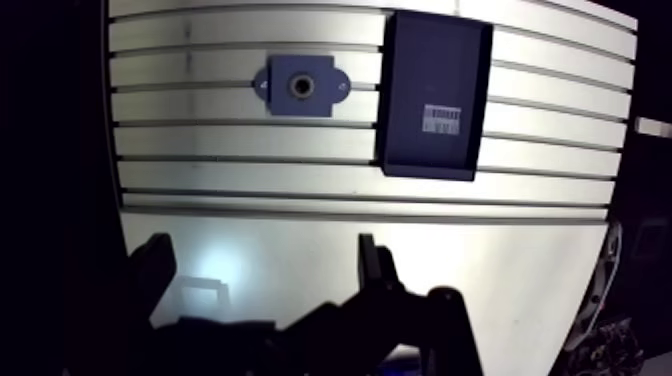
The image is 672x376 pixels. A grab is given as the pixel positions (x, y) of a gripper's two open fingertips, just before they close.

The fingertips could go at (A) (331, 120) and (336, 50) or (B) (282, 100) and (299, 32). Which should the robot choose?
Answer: A

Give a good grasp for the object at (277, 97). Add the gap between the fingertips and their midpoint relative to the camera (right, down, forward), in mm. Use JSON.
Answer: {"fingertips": [[301, 120], [303, 49]], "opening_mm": 90, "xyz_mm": [-36, -140, 460]}

